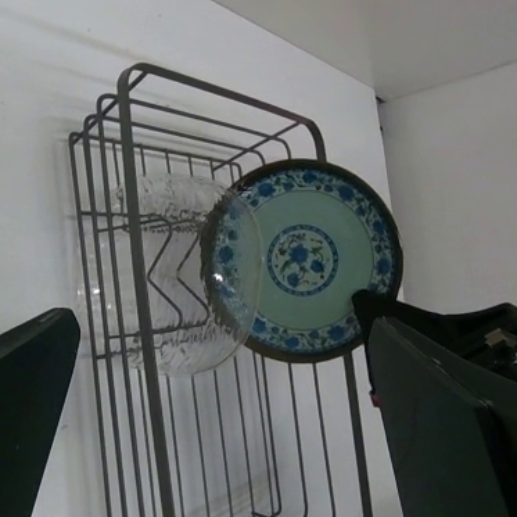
Question: would 30 centimeters of forward travel leave the gripper short of the small teal-blue patterned plate at column 330, row 237
Answer: no

Question: tcp to the dish rack at column 234, row 481 along the approach axis, how far
Answer: 9.1 centimeters

Question: In the photo, does the small teal-blue patterned plate at column 330, row 237 appear to the left of the hand?
Answer: no

